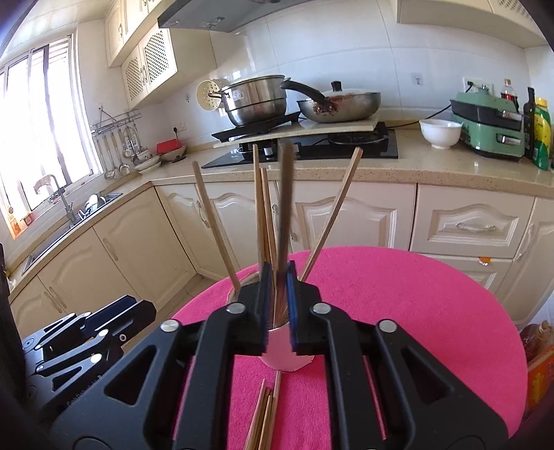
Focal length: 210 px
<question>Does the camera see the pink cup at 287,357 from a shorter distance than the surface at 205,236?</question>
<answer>Yes</answer>
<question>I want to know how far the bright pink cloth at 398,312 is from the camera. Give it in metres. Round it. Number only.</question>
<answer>0.23</answer>
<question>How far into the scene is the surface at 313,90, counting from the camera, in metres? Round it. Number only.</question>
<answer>0.49</answer>
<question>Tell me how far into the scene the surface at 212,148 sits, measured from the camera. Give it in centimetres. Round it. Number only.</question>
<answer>134</answer>
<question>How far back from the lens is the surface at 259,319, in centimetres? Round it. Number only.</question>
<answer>7</answer>
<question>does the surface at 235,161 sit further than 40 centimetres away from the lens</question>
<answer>Yes</answer>
